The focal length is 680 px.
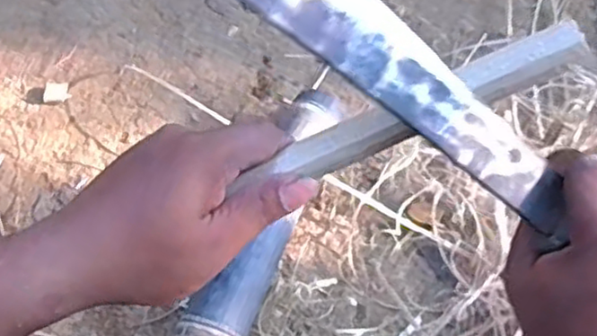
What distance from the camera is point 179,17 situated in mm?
1344

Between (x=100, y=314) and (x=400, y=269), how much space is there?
0.460m

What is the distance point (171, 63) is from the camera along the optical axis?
4.157 feet

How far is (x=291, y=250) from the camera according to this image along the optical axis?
107.2cm

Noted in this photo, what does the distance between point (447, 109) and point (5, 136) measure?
3.321 ft

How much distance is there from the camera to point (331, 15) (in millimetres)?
291

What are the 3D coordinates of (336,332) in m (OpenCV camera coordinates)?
(0.049, 0.235, 0.989)

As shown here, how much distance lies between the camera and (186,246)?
0.316 metres

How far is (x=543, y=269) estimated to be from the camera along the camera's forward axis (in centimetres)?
33.8

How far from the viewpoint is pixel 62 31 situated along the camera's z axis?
1293 mm

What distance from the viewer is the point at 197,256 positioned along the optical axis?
31.9 centimetres

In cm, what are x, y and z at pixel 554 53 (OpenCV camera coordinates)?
(11.0, -5.0, 31.4)

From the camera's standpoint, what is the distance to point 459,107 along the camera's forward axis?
0.317 meters

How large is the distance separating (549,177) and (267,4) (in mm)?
161

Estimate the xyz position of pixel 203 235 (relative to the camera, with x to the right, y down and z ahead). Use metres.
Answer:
(-0.046, 0.032, 0.319)
